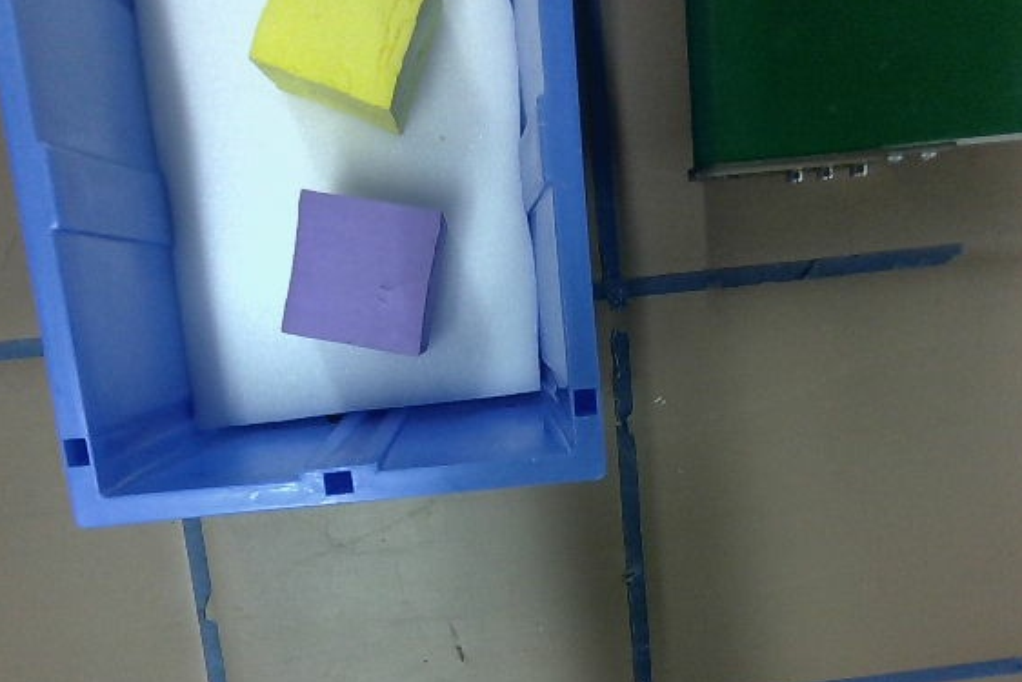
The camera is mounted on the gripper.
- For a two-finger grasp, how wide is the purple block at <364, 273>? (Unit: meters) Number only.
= 0.057
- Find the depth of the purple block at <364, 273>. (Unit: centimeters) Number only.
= 34.5
